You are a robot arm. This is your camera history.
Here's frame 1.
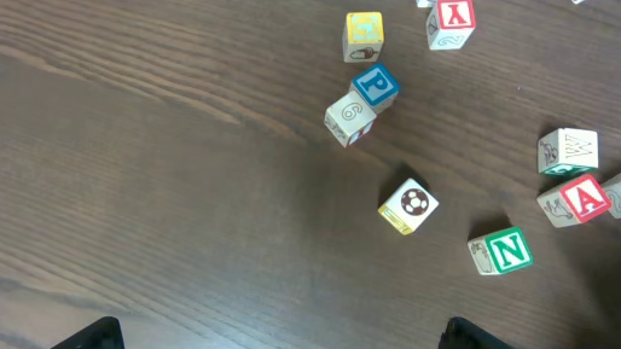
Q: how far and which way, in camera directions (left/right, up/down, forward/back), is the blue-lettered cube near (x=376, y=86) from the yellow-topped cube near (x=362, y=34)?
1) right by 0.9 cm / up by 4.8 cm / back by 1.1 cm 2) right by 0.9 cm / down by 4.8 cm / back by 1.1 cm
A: 2
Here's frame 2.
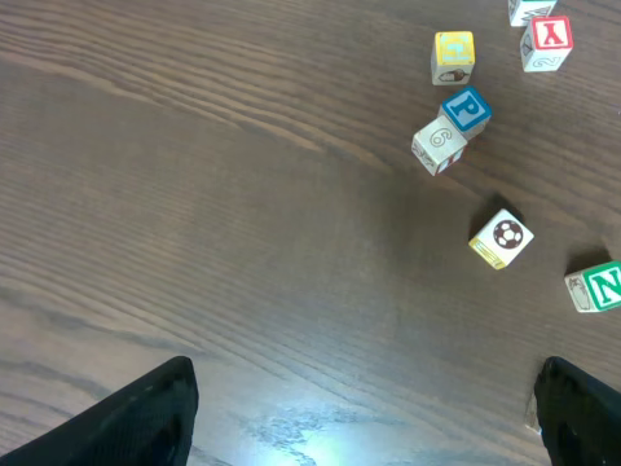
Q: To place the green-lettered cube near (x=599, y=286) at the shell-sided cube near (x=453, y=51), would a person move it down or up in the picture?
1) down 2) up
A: 2
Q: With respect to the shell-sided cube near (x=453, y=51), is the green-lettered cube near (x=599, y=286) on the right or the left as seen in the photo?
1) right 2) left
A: 1
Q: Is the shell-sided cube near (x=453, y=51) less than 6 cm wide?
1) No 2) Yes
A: 2
